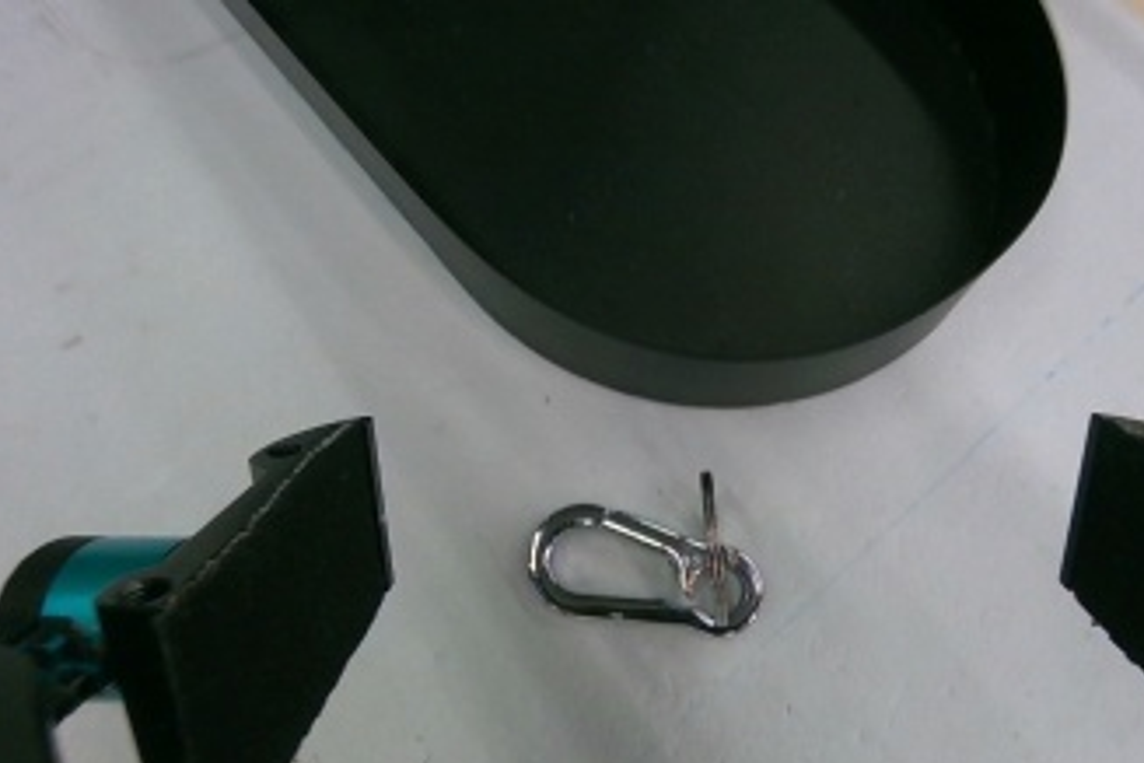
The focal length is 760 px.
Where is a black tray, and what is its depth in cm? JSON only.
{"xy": [718, 183], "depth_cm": 18.9}
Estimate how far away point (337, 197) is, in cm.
18.2
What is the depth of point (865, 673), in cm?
15.6
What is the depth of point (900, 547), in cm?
16.5
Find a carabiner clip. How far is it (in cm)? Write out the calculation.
Location: (708, 561)
Edges: (545, 594), (732, 550)
Size in the image = √((732 − 545)² + (594 − 550)²) = 192 px
Actual size ≈ 3.9 cm
Depth = focal length × actual size / size in the image = 760 × 3.9 / 192 = 15.4 cm
